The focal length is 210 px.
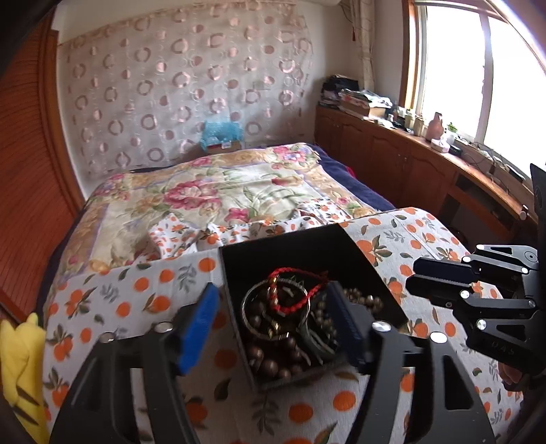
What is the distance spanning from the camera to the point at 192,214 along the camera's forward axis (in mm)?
788

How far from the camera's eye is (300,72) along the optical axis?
1.55m

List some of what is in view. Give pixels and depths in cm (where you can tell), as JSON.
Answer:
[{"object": "red cord bracelet", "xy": [297, 294]}, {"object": "yellow plush toy", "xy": [20, 359]}, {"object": "black open box", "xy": [293, 249], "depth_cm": 21.0}, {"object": "floral quilt", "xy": [239, 191], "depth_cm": 92.0}]

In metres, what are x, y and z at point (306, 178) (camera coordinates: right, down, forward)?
(0.170, -0.276, 1.035)

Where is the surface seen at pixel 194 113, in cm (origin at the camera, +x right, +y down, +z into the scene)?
(-68.8, -104.4, 154.8)

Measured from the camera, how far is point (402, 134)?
1121 millimetres

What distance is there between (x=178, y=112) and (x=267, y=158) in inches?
40.36

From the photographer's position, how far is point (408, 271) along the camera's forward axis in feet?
0.78

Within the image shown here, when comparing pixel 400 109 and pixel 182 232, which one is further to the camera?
pixel 400 109

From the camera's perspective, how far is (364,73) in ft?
4.55

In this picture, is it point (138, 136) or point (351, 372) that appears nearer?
point (351, 372)

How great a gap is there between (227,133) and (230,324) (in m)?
1.83

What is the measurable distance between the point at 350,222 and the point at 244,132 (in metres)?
1.81

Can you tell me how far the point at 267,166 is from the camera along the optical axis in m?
1.12

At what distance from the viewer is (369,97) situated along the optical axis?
1243 millimetres

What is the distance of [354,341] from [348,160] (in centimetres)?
189.0

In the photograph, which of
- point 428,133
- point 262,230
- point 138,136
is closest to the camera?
point 262,230

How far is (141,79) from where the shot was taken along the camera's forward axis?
1.12 m
